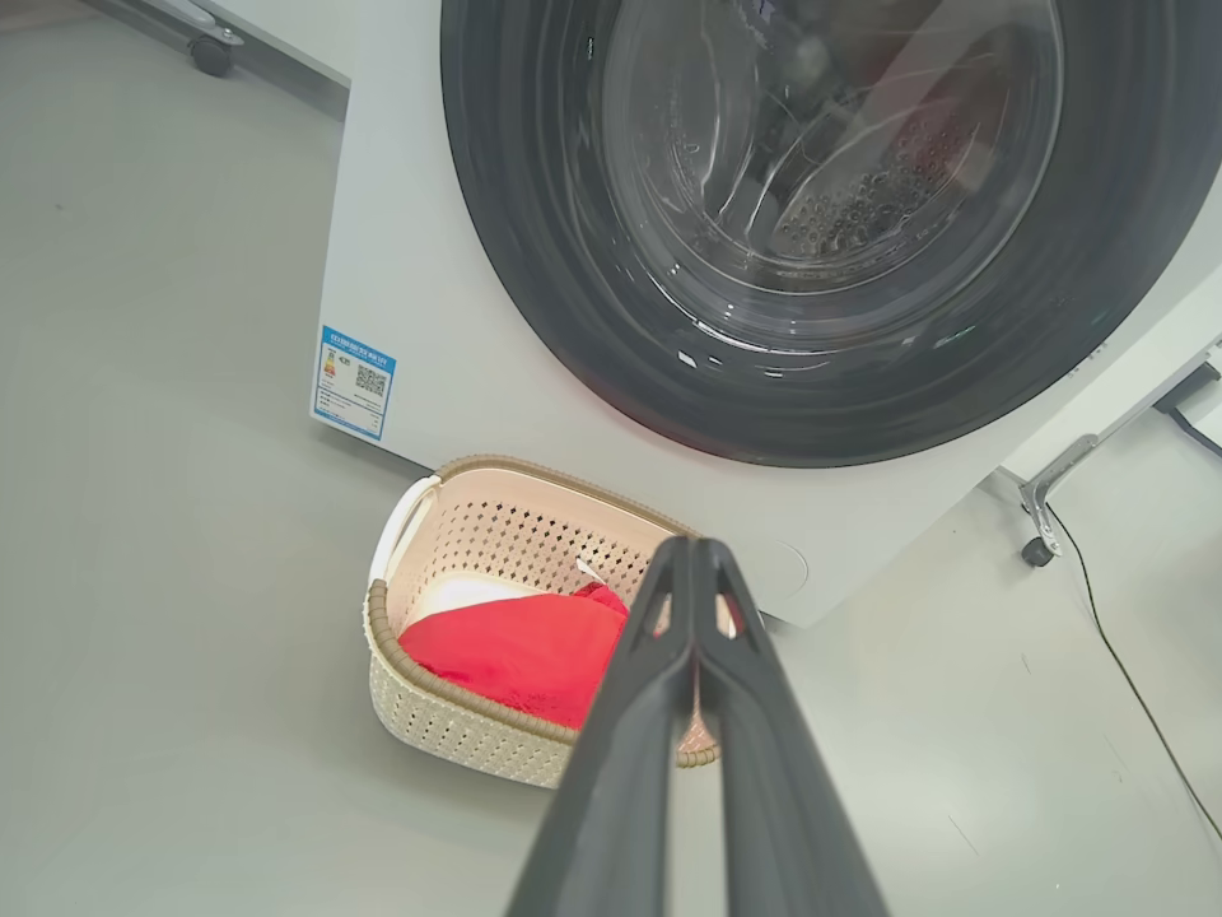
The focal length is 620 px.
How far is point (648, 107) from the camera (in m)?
0.41
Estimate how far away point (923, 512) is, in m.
0.56
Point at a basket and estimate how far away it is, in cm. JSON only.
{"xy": [494, 526], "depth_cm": 52.9}
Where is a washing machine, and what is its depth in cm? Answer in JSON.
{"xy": [754, 243], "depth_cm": 46.5}
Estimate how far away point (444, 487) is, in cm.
45.9
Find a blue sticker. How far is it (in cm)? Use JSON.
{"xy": [353, 367], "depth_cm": 53.1}
